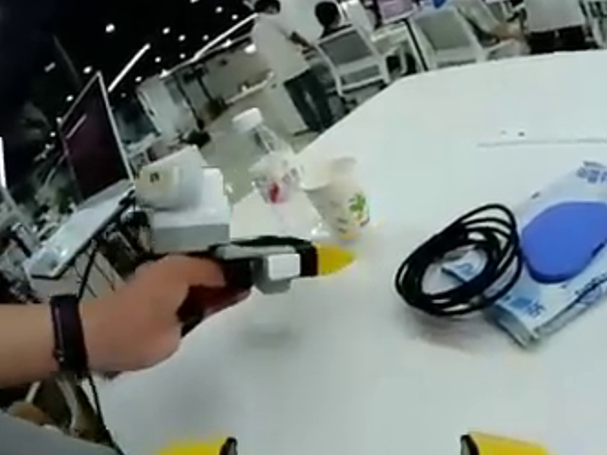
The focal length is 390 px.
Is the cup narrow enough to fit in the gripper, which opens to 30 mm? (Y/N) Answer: N
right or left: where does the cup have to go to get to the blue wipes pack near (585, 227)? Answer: right
